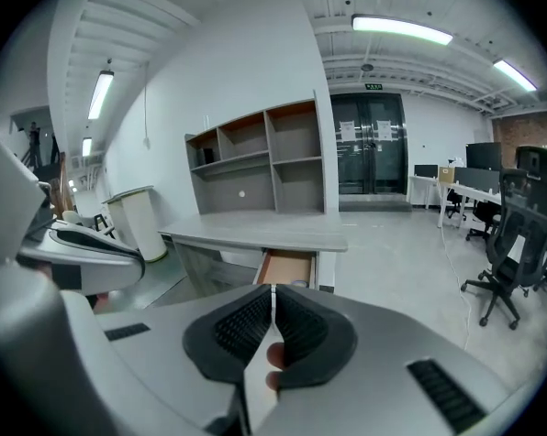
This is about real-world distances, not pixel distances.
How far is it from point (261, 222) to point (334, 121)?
3.260 meters

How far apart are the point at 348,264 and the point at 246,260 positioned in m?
0.991

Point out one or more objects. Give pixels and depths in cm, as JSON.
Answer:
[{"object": "open drawer", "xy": [286, 267], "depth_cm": 50.5}]

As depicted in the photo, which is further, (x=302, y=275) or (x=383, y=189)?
(x=383, y=189)

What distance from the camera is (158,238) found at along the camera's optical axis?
1.219 m

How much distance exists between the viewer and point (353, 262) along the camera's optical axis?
1.247 metres

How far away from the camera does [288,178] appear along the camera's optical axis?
2.559ft

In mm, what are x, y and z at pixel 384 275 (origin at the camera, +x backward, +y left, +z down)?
(-988, -985, 515)

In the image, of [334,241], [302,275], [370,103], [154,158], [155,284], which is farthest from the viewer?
[370,103]

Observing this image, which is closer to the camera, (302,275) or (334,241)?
(334,241)

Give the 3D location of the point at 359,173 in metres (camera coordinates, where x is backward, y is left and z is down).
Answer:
(-2.795, -1.966, -1.022)

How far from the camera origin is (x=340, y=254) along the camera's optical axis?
141.8cm

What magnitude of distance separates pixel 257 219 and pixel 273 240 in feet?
0.853

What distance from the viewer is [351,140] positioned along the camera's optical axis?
2604mm

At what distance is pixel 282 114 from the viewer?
0.621 m

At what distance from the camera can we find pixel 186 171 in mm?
1064

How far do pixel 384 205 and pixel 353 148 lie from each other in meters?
1.417

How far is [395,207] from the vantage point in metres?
2.339
